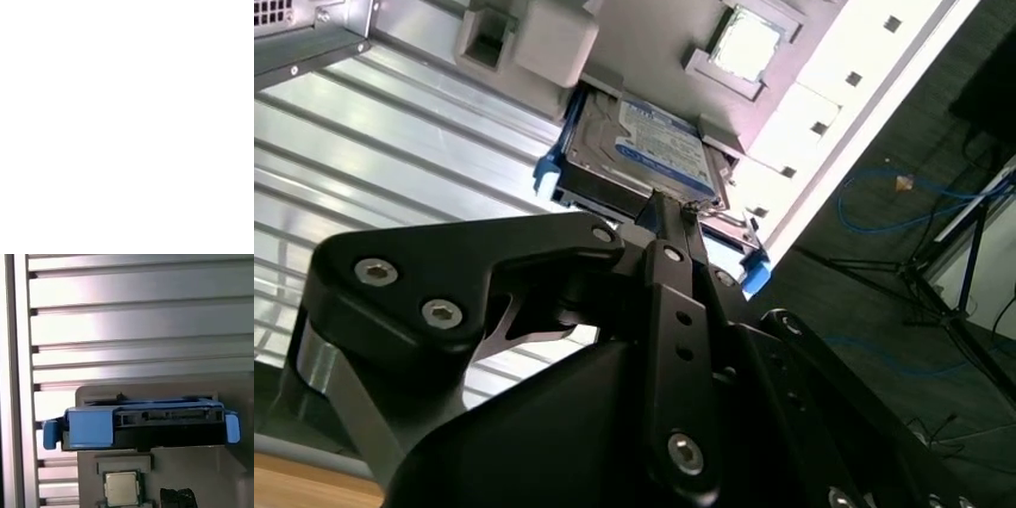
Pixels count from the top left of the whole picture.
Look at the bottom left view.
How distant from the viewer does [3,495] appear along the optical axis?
386 millimetres

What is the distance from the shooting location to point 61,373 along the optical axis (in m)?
0.38

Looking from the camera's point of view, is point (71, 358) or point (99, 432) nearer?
point (99, 432)

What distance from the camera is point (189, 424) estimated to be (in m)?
0.21

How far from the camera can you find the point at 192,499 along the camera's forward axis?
0.15 metres

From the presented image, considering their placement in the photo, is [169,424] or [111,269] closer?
[169,424]

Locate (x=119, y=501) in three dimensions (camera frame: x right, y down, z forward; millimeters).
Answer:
(-7, 117, 354)

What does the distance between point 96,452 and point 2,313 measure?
17.6 cm

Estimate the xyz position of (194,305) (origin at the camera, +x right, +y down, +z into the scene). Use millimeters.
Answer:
(71, -79, 365)

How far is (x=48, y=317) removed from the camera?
1.246 feet

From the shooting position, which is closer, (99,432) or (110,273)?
(99,432)

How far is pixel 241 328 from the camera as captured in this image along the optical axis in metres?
0.36

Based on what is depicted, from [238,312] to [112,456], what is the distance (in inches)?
7.71

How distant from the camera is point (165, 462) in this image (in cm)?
36.2

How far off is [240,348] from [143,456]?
0.484 ft

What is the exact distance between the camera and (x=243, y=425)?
1.168 feet

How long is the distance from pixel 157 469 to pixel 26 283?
23.9cm
